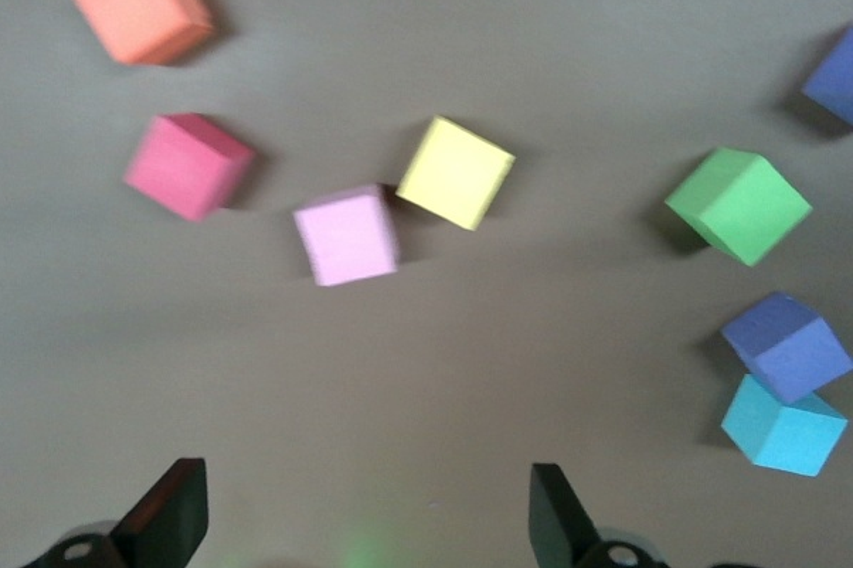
<question>Pushing it away from the image centre, which direction does the green block at <737, 203> go: left or right?</question>
<answer>Right.</answer>
<question>Which way, left or right in the camera view, would the pink block at <190, 165> need to slide to close the horizontal gap with the green block at <737, 203>?</question>
<answer>Right.</answer>
<question>Suppose the pink block at <190, 165> is pushed on its left side, camera view. Does it slide toward the yellow block at <458, 170>?</question>
<answer>Yes.</answer>
<question>Which way should the wrist shift in the image, right or left, to go from hovering above the purple block at <785, 342> to hovering above the yellow block at <458, 170>?</question>
<answer>Left.</answer>
<question>Taking the top-left corner as the origin, which would have the minimum y pixel coordinate, the pink block at <190, 165> or the purple block at <785, 342>?</question>
<answer>The pink block.</answer>
